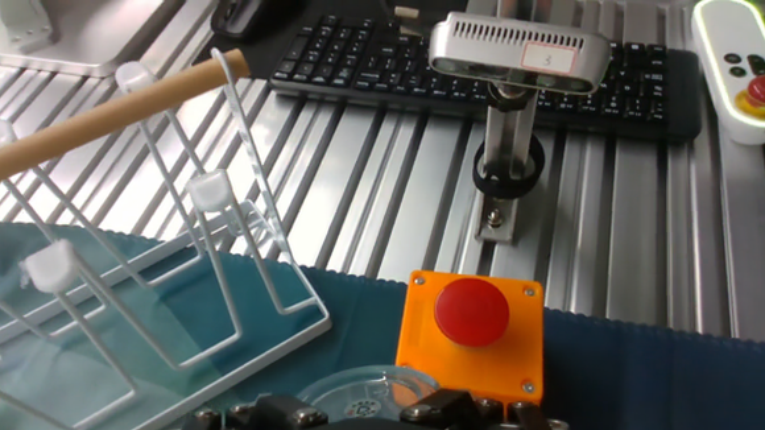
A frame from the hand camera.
[request] To grasp the red button at 471,305, what opening width is needed?
[reply] 0.04 m.
